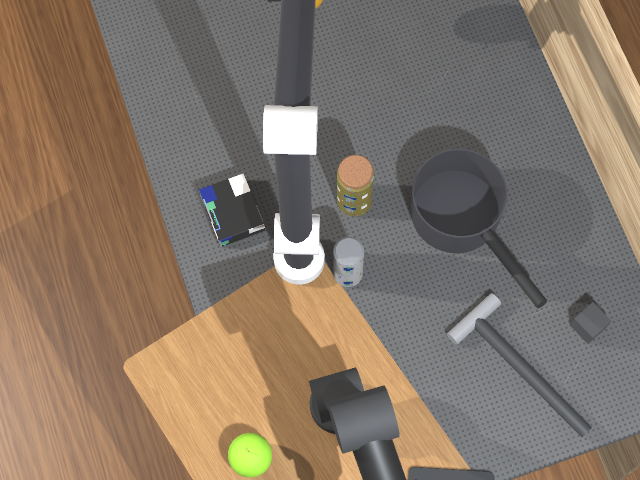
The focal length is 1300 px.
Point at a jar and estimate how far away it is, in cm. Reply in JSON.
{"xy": [355, 185], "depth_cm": 225.8}
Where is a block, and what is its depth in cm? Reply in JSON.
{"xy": [590, 323], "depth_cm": 228.0}
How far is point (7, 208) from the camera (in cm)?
333.2
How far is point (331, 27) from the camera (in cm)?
252.9
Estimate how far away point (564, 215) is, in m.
2.40
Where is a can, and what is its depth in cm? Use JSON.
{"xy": [348, 261], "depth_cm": 223.0}
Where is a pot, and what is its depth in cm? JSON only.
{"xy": [465, 209], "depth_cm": 239.8}
